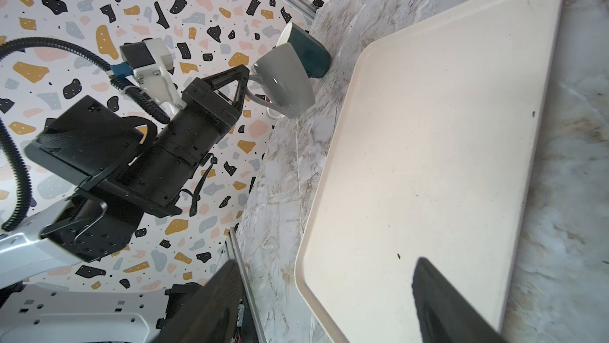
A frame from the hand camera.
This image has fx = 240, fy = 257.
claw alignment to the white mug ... left: 7.3 centimeters and up: 0.4 centimeters
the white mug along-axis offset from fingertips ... 30.3 centimeters
